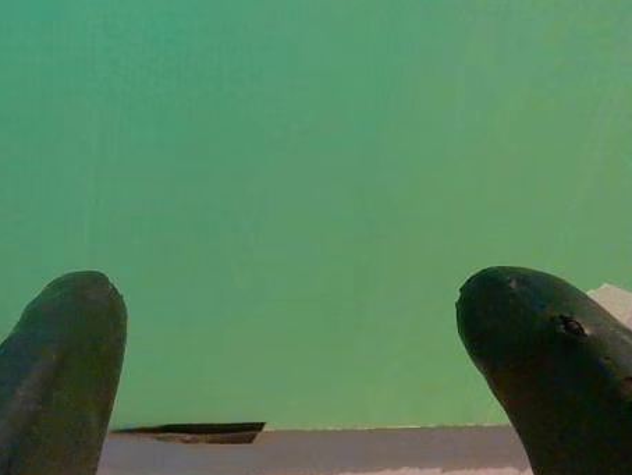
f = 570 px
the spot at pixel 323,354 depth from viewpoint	0.247 meters
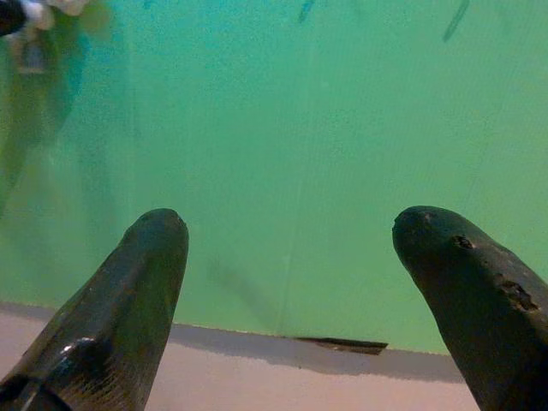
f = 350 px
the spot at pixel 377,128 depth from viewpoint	0.197 meters
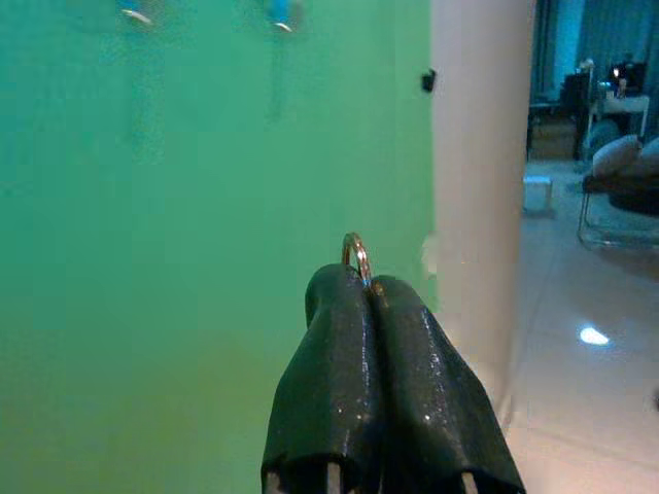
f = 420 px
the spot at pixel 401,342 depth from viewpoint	0.067 meters
